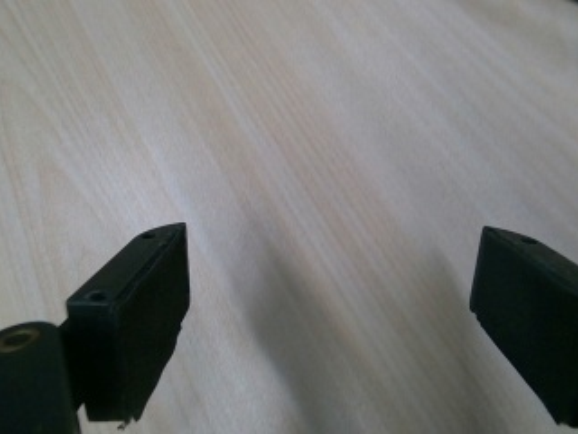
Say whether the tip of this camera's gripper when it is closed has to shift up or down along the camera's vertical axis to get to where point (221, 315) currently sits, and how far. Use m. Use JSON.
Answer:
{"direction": "down", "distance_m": 0.025}

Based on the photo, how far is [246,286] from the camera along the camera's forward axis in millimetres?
126

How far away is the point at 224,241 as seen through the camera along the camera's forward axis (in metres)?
0.129

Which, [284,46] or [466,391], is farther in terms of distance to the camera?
[284,46]

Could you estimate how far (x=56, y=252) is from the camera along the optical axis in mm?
138

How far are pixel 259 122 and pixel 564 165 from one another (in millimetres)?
97

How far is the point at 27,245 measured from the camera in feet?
0.460

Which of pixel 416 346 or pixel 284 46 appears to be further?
pixel 284 46

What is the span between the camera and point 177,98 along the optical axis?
141mm

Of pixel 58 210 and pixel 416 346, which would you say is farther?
pixel 58 210

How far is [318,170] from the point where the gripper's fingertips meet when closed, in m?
0.027

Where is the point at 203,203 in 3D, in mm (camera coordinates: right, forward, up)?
(-29, 133, 5)

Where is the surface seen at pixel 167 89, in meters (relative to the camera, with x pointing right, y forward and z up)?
(-0.044, 0.143, 0.046)

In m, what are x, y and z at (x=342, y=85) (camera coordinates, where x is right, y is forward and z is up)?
(0.018, 0.133, 0.044)

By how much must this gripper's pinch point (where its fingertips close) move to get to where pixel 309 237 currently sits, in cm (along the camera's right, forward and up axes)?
(-0.3, 1.3, 0.0)

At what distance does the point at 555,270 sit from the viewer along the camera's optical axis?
70mm

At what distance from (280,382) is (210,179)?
0.226ft

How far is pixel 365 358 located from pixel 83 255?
0.100 m

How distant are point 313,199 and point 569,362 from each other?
0.080 m

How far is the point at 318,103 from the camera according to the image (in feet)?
0.436

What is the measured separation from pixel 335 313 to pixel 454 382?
0.039m

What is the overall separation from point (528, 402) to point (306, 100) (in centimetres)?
11.3

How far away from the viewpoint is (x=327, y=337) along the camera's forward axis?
0.391ft

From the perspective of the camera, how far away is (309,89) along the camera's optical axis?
5.29 inches

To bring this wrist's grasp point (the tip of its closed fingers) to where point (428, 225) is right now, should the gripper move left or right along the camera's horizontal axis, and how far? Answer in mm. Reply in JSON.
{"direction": "right", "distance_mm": 33}
